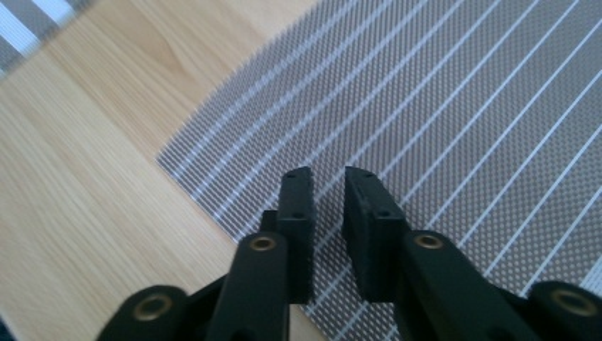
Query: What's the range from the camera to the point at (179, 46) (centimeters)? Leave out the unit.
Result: 15.6
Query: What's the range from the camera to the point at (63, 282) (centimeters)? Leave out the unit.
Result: 13.0
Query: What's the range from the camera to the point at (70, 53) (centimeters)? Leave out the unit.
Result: 15.9
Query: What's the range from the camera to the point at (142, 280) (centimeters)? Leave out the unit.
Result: 12.9
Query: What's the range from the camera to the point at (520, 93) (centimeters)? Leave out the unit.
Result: 13.9
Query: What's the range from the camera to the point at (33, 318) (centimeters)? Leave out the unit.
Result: 12.7
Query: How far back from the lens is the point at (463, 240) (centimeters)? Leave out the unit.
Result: 11.6
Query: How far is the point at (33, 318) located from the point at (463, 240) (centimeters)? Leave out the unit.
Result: 17.6
